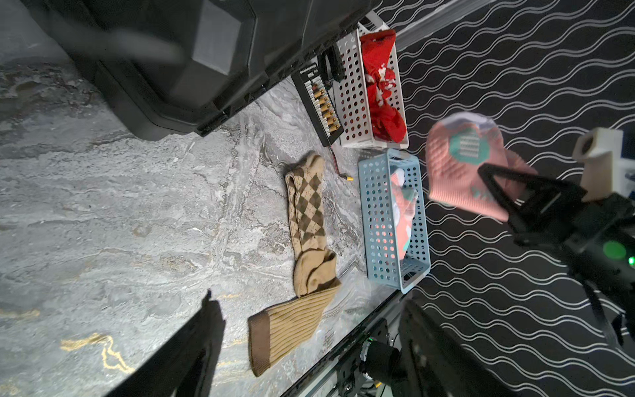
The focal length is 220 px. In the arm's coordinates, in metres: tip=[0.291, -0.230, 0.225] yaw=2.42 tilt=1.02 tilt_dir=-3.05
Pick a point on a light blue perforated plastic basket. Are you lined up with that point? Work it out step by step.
Light blue perforated plastic basket: at (398, 273)
Where the gripper would land, going straight down: (162, 268)
Error right in the picture ≈ 0.405 m
Error up in the picture ≈ -0.044 m
Picture right, in the arm's axes = (cos(yaw), sin(yaw)) = (cos(2.42), sin(2.42)) = (-0.751, 0.661)
Picture up, in the arm's axes = (-sin(yaw), cos(yaw)) = (-0.661, -0.751)
Move = error right × picture right + error up × picture up = 0.405 × (-0.751, 0.661) + (-0.044) × (-0.661, -0.751) = (-0.275, 0.301) m
New position = tip + move = (0.291, -0.230) + (-0.275, 0.301) = (0.016, 0.071) m
Distance to move = √((-0.275)² + 0.301²) = 0.408 m
Lined up (within 0.02 m)? 0.408 ≥ 0.02, so no
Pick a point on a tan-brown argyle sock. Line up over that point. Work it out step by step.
Tan-brown argyle sock: at (283, 326)
Where the gripper would land, going straight down: (162, 268)
Error right in the picture ≈ 0.161 m
Error up in the picture ≈ -0.092 m
Picture right, in the arm's axes = (cos(yaw), sin(yaw)) = (cos(2.42), sin(2.42)) = (-0.751, 0.661)
Picture up, in the arm's axes = (-sin(yaw), cos(yaw)) = (-0.661, -0.751)
Move = error right × picture right + error up × picture up = 0.161 × (-0.751, 0.661) + (-0.092) × (-0.661, -0.751) = (-0.060, 0.176) m
New position = tip + move = (0.291, -0.230) + (-0.060, 0.176) = (0.231, -0.054) m
Distance to move = √((-0.060)² + 0.176²) = 0.186 m
Already lined up (within 0.02 m)? 0.186 ≥ 0.02, so no
